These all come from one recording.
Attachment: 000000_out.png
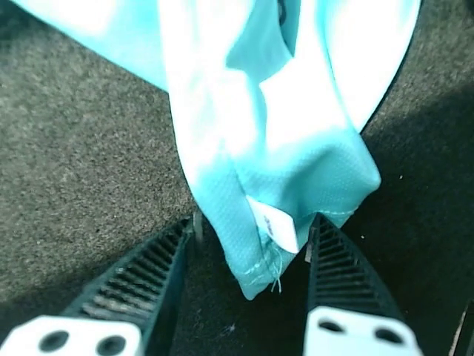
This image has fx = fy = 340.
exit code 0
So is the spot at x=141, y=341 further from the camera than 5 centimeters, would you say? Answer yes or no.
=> yes
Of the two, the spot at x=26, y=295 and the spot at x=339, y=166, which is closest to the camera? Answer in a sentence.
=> Between the spot at x=26, y=295 and the spot at x=339, y=166, the one that comes first in depth is the spot at x=339, y=166.
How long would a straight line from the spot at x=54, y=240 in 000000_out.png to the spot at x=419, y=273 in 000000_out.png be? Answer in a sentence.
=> The real-world distance between the spot at x=54, y=240 in 000000_out.png and the spot at x=419, y=273 in 000000_out.png is approximately 16.3 centimeters.
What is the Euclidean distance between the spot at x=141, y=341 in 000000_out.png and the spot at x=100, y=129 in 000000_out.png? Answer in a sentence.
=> The 3D distance between the spot at x=141, y=341 in 000000_out.png and the spot at x=100, y=129 in 000000_out.png comes to 8.9 centimeters.
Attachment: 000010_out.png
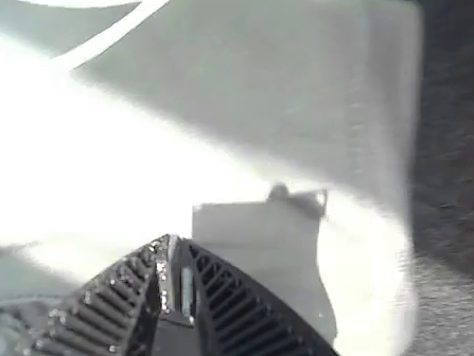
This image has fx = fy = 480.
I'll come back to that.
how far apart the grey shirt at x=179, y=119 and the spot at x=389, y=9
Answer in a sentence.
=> Going straight from the grey shirt at x=179, y=119 to the spot at x=389, y=9 covers 6.8 centimeters.
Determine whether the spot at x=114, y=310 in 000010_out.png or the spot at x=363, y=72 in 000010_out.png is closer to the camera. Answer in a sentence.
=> Of the spot at x=114, y=310 in 000010_out.png and the spot at x=363, y=72 in 000010_out.png, the camera is closer to the spot at x=114, y=310 in 000010_out.png.
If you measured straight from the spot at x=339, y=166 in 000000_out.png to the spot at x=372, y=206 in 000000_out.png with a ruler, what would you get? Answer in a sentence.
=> The direct distance between the spot at x=339, y=166 in 000000_out.png and the spot at x=372, y=206 in 000000_out.png works out to 3.4 centimeters.
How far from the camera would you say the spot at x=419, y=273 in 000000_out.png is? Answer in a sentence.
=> Measured from the camera, the spot at x=419, y=273 in 000000_out.png is 15.6 centimeters away.
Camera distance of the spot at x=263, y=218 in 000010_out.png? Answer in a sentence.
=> The distance from the camera to the spot at x=263, y=218 in 000010_out.png is 16.6 centimeters.
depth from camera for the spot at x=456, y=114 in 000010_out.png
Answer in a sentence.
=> The distance between the camera and the spot at x=456, y=114 in 000010_out.png comes out to 15.3 centimeters.
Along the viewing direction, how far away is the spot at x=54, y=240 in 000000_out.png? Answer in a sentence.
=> The camera is separated from the spot at x=54, y=240 in 000000_out.png by 14.5 centimeters.
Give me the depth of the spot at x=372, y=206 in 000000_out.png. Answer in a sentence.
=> The distance between the lens and the spot at x=372, y=206 in 000000_out.png is 14.8 centimeters.
